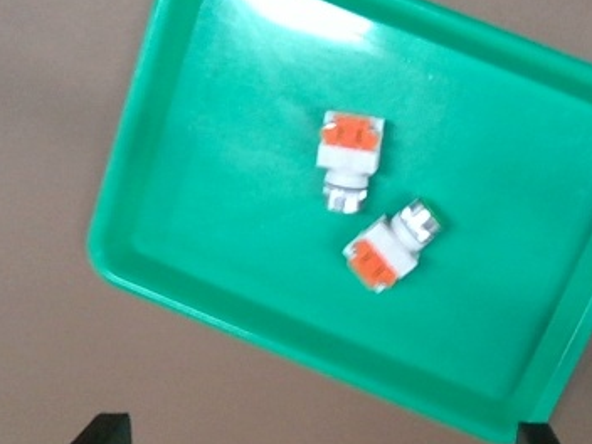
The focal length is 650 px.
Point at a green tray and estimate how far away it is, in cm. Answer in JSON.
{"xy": [540, 155], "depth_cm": 42.3}
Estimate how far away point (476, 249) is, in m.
0.44
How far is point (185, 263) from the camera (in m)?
0.47
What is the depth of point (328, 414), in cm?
48.1
